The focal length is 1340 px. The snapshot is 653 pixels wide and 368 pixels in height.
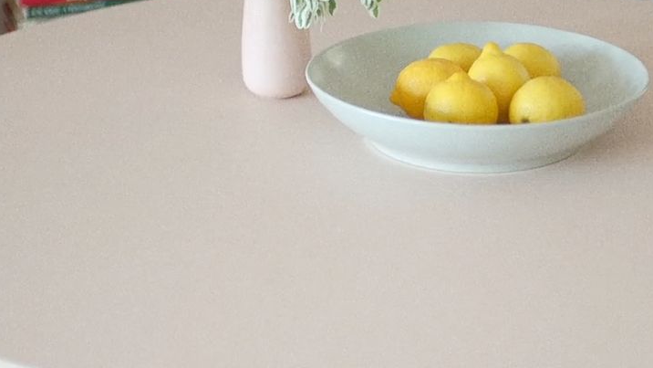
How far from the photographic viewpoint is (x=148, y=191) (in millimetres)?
1302

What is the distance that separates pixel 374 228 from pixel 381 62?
14.5 inches

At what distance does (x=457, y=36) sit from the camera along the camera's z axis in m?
1.59

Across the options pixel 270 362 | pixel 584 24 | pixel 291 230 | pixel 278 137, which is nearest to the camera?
pixel 270 362

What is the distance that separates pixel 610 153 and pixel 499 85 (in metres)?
0.14

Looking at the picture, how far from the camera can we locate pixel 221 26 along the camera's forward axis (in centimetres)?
184

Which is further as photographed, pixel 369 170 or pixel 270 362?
pixel 369 170

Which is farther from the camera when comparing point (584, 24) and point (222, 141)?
point (584, 24)

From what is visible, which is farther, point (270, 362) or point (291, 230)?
point (291, 230)

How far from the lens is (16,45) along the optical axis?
177cm

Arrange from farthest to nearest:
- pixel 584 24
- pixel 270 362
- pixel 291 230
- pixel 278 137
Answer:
pixel 584 24, pixel 278 137, pixel 291 230, pixel 270 362

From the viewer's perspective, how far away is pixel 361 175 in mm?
1335

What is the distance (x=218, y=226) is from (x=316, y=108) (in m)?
0.33

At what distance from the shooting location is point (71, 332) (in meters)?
1.06

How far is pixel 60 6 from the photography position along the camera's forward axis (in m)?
2.67

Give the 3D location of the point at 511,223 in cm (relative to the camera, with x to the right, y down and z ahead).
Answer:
(17, 4, 122)

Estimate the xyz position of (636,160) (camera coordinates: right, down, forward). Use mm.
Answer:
(316, -24, 1359)

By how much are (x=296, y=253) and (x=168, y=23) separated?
0.77m

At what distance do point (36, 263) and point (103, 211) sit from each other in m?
0.11

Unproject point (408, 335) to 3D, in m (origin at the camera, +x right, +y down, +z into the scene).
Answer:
(0.06, 0.12, 1.04)

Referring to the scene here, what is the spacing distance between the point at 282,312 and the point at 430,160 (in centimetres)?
32

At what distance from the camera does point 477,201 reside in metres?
1.27

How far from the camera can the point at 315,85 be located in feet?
4.51
